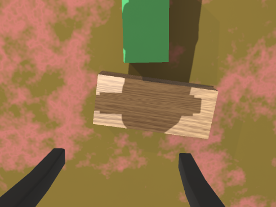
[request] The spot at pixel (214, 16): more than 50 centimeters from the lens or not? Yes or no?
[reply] No.
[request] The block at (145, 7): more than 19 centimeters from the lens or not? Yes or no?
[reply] Yes.
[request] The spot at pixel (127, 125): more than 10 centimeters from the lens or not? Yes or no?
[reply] Yes.
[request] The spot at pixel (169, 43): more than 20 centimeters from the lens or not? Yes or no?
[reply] Yes.
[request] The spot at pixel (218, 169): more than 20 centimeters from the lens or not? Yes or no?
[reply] Yes.
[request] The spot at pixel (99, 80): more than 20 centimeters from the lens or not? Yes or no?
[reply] Yes.
